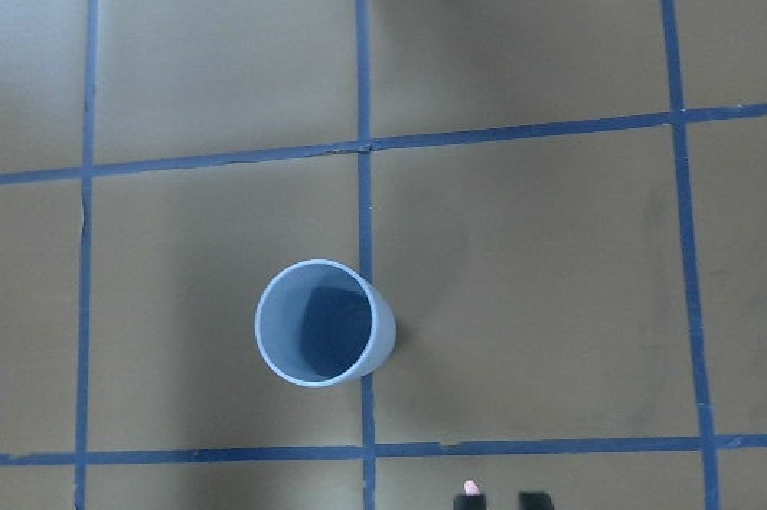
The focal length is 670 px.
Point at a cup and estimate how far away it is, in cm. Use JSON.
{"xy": [323, 321], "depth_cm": 50.2}
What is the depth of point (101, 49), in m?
0.58
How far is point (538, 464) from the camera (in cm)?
48.3
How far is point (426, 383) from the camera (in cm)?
50.3
